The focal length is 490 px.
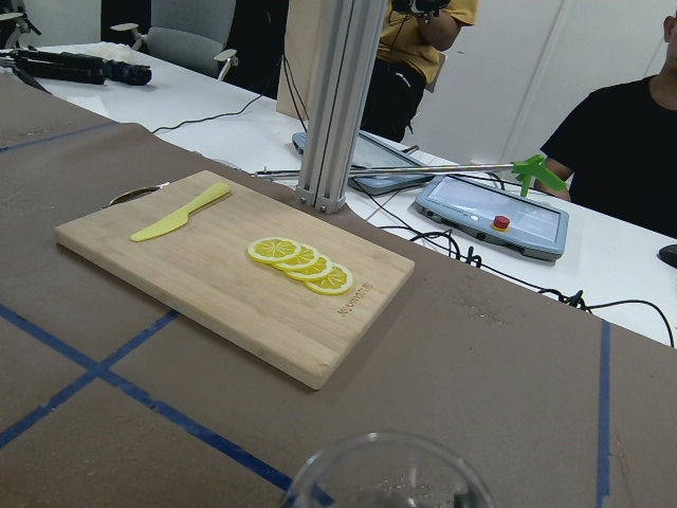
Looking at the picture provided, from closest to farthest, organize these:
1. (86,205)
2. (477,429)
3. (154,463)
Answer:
(154,463) → (477,429) → (86,205)

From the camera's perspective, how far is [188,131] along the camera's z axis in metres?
1.12

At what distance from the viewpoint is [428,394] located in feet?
1.45

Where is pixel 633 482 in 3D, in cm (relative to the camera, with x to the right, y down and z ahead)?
(24.4, 19.1, 40.4)

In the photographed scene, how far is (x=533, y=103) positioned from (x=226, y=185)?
6.625 feet

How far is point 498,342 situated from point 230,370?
0.28 metres

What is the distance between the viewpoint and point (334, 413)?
404 millimetres

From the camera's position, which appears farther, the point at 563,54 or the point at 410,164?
the point at 563,54

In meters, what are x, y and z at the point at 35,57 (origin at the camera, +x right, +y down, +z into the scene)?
(-0.751, -0.480, 1.201)

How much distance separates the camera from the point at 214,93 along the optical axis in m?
1.40

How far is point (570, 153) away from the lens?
1.47 m

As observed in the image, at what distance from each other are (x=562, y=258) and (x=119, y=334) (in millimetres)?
814

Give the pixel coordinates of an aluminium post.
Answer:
[329,105]

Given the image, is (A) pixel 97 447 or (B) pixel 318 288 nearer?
(A) pixel 97 447

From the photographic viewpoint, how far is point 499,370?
48.8 cm

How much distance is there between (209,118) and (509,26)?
1594 millimetres

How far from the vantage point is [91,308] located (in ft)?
1.48

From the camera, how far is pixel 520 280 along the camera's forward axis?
0.84 meters
